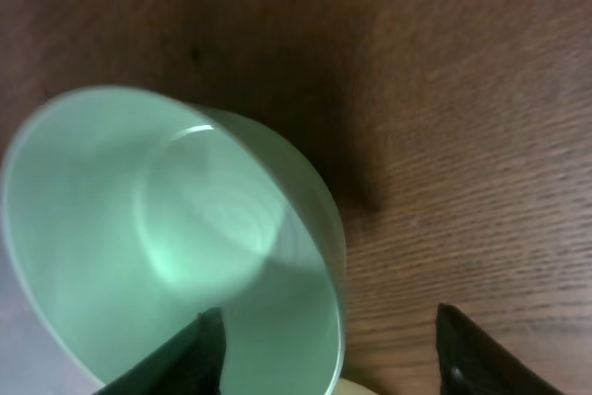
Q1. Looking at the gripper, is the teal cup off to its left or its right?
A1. left

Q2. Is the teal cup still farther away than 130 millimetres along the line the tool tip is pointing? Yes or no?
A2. no

